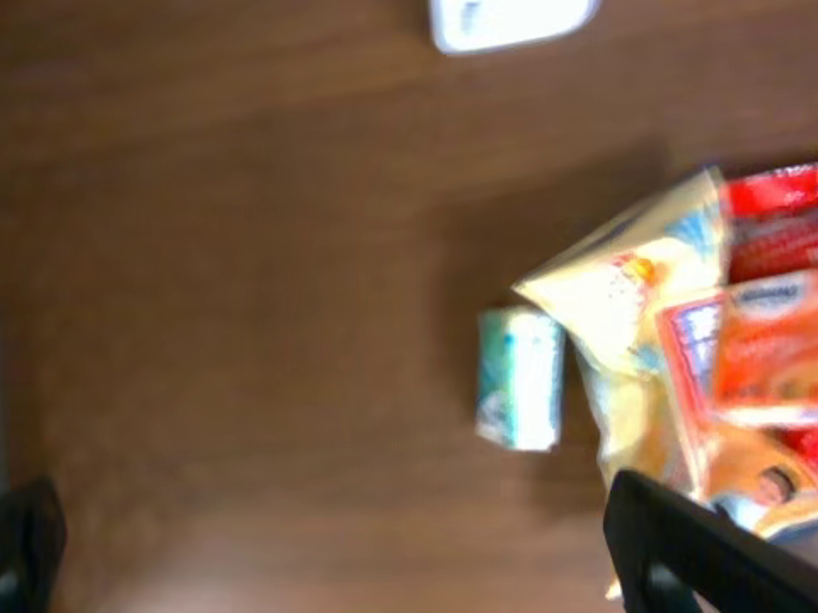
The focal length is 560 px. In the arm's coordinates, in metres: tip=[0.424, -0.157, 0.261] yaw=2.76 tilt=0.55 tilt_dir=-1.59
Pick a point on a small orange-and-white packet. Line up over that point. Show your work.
Small orange-and-white packet: pixel (789, 375)
Going straight down, the gripper lands at: (425, 383)
Error right in the image ≈ 0.170 m
Error up in the image ≈ 0.013 m
Image right, in the arm's axes = (cos(yaw), sin(yaw)) = (cos(2.76), sin(2.76)) = (-0.928, 0.372)
Image up, in the arm's axes = (-sin(yaw), cos(yaw)) = (-0.372, -0.928)
Move = error right × image right + error up × image up = 0.170 × (-0.928, 0.372) + 0.013 × (-0.372, -0.928) = (-0.163, 0.051) m
New position = tip + move = (0.424, -0.157) + (-0.163, 0.051) = (0.261, -0.106) m
Length of the move = √((-0.163)² + 0.051²) = 0.171 m
Lined up already (within 0.02 m)? 0.171 ≥ 0.02, so no
